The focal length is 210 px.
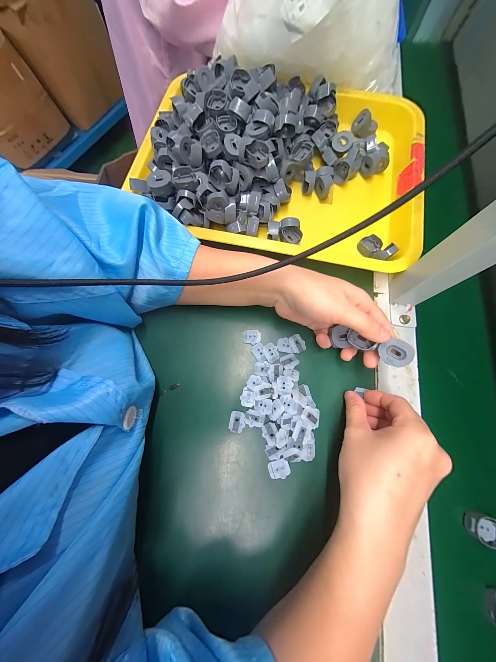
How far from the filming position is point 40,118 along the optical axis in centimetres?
105.0

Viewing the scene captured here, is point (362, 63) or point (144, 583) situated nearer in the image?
point (144, 583)

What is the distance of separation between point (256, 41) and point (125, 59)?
440mm

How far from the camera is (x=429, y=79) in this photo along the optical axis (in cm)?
93.9

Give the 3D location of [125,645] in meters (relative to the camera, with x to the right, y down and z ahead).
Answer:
(-0.084, 0.216, 0.147)

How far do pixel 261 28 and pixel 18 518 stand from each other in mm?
522

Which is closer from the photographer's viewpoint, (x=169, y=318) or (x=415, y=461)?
(x=415, y=461)

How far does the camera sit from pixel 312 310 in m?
0.198

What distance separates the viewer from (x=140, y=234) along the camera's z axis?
209 mm

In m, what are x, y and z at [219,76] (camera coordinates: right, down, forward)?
(-0.038, -0.335, 0.283)

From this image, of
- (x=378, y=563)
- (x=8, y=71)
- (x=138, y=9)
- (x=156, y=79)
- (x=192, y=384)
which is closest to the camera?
(x=378, y=563)

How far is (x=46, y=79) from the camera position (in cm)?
103.1

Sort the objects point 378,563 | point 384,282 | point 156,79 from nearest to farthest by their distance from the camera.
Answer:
1. point 378,563
2. point 384,282
3. point 156,79

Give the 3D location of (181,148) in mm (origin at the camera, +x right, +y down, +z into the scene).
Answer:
(-79, -216, 253)

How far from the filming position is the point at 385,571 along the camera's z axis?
0.459ft

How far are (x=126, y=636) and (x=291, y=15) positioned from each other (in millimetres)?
591

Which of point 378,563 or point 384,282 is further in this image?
point 384,282

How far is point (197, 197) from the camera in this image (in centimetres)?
26.0

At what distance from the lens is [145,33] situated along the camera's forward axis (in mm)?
433

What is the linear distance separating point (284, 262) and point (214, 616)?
0.314 meters

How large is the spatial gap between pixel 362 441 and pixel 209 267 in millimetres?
208

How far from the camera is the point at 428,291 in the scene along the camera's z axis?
23.4 cm

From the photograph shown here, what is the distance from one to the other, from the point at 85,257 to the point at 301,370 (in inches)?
9.45
